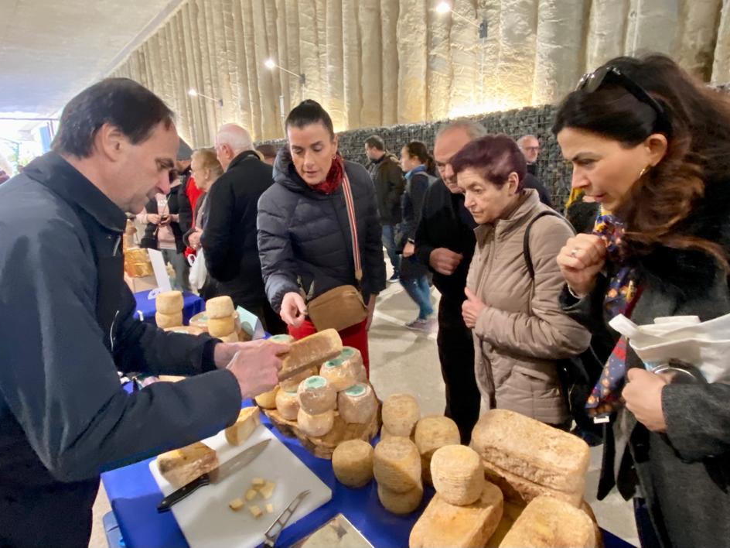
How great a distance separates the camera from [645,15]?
353 centimetres

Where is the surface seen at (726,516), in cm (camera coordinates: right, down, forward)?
(69, 46, 81)

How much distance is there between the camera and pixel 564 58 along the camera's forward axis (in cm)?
427

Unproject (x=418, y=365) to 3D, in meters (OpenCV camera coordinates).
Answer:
(0.45, 0.77, 3.52)

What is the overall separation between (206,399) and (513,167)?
122 centimetres

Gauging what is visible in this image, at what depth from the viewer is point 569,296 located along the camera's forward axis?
48.8 inches

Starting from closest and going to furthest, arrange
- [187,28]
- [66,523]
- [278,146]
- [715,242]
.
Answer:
[715,242]
[66,523]
[278,146]
[187,28]

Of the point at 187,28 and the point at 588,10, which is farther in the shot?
the point at 187,28

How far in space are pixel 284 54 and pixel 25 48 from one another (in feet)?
24.9

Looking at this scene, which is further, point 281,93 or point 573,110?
point 281,93

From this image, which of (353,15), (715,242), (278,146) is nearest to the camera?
(715,242)

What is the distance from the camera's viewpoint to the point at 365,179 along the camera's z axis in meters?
2.17

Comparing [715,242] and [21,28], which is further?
[21,28]

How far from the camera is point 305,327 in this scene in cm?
206

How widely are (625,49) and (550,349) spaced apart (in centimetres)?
386

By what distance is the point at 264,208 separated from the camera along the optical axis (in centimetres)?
200

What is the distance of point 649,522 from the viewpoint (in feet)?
3.40

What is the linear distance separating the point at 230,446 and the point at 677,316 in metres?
1.11

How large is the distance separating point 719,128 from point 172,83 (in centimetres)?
1527

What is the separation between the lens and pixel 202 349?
1244mm

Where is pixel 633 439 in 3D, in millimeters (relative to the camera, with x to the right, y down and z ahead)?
(612, 376, 965)

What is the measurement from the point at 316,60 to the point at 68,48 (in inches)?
330

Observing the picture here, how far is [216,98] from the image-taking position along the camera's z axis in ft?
36.9
